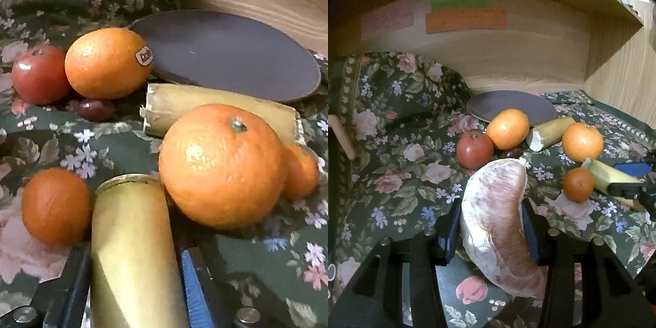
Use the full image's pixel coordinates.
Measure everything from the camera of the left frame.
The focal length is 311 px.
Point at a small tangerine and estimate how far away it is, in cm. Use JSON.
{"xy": [56, 206], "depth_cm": 13.3}
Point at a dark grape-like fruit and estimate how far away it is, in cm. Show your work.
Pixel: (95, 109)
Edge pixels: (77, 109), (113, 112)
Span in the image = sqrt((113 - 77)**2 + (112 - 109)**2) = 36 px
Actual span ~ 2.7 cm
Distance = focal length * actual span / span in the image = 311 * 2.7 / 36 = 23.3 cm
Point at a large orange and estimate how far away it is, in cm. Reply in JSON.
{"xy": [221, 164], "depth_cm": 12.9}
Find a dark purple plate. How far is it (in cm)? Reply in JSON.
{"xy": [232, 55], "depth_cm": 28.7}
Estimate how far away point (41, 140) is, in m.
0.206
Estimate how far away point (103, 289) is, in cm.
10.2
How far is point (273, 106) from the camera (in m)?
0.183
